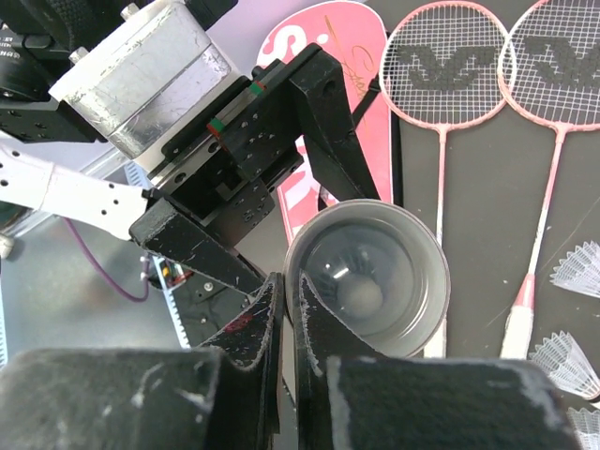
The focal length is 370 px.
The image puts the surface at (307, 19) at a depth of 27in.
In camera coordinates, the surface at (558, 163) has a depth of 19in.
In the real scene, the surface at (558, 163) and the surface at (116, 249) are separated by 28in, point to point.
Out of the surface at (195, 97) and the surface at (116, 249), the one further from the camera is the surface at (116, 249).
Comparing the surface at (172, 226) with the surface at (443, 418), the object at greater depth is the surface at (172, 226).
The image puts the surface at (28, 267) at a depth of 29in.
